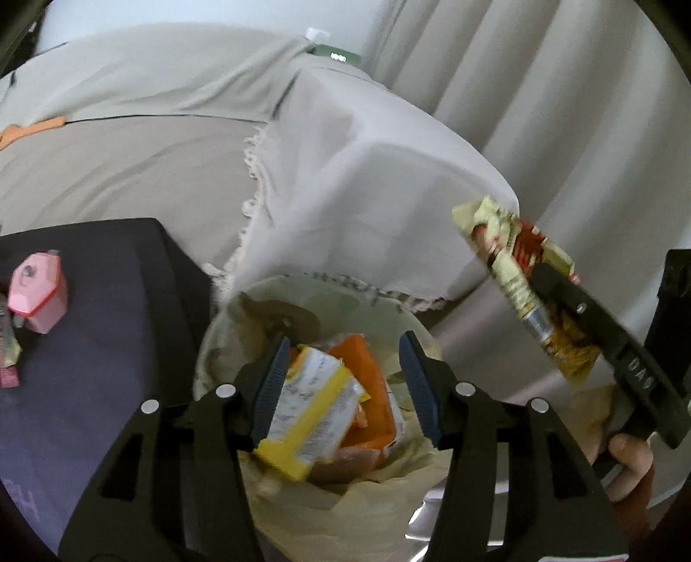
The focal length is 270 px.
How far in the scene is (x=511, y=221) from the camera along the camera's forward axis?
14.8 centimetres

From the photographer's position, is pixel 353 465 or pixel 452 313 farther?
pixel 452 313

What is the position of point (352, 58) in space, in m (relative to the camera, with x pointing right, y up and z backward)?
(0.028, 0.682, -0.627)

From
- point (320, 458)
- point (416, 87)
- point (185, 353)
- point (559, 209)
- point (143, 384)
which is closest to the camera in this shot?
point (143, 384)

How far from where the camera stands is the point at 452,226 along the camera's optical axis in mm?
302

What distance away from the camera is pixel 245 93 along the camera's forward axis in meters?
0.562

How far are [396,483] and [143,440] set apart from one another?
0.162 metres

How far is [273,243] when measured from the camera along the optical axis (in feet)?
0.772

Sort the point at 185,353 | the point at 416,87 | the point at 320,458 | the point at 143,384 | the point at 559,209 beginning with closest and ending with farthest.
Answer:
the point at 143,384
the point at 320,458
the point at 185,353
the point at 559,209
the point at 416,87

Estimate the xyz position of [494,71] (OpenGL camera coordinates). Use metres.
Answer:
(0.268, 0.361, -0.306)

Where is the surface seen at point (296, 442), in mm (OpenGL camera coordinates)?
(-34, -117, -160)

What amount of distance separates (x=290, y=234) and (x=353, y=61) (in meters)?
0.754

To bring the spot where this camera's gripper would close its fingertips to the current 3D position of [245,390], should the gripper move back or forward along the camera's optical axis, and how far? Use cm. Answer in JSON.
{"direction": "back", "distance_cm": 5.3}

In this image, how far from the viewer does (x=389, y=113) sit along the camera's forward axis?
263 mm

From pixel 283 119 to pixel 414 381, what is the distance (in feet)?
1.823

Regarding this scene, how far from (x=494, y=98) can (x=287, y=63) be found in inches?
20.82

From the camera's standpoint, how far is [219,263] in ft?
0.946

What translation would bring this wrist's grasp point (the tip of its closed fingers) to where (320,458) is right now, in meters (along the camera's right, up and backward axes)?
(-0.016, -0.097, -0.029)

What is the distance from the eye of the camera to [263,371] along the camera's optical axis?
0.289ft

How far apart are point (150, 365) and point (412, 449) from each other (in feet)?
0.706

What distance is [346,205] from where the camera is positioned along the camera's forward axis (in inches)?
9.15

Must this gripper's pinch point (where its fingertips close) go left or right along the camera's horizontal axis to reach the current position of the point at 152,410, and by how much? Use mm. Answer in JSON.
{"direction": "left", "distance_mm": 59}

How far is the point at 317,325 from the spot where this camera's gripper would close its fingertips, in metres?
0.141

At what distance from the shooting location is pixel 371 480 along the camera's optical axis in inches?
6.18

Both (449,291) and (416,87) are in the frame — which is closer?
(449,291)

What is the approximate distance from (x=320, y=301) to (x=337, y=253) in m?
0.053

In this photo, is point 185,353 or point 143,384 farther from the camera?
point 185,353
